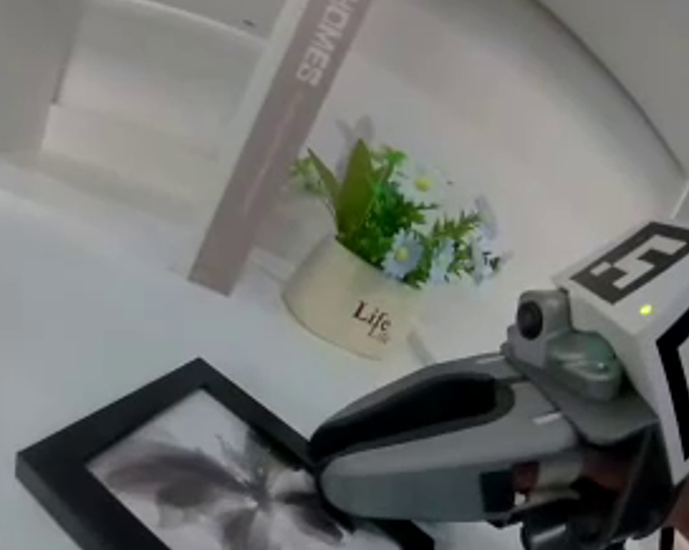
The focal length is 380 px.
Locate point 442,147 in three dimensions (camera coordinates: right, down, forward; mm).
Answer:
(142, -179, 580)

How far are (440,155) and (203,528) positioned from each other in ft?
1.877

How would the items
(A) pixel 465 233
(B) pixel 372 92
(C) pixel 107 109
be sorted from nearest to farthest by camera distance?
1. (A) pixel 465 233
2. (C) pixel 107 109
3. (B) pixel 372 92

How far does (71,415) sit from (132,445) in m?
0.034

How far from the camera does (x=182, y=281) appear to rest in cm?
29.8

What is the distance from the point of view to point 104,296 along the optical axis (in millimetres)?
212

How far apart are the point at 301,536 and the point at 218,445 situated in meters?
0.052

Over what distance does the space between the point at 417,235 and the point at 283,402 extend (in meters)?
0.162

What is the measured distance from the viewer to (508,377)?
7.64 inches

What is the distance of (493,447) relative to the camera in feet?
0.457

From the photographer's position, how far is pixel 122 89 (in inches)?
17.63

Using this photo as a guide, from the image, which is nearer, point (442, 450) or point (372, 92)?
point (442, 450)

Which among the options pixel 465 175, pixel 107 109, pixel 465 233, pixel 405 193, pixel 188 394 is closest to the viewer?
pixel 188 394

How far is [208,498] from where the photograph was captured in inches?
4.62

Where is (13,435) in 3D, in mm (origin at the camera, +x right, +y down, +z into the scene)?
(-118, 55, 94)

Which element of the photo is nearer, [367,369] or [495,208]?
[367,369]

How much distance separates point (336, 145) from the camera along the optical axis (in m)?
0.548

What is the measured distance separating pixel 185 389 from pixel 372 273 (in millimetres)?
215

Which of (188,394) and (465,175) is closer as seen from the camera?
(188,394)

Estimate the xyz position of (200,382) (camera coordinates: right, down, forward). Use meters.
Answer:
(-0.068, 0.051, 0.172)

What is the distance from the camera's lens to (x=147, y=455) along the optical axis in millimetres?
117

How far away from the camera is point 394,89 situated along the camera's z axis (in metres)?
0.543

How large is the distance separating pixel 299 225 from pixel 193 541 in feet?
1.522
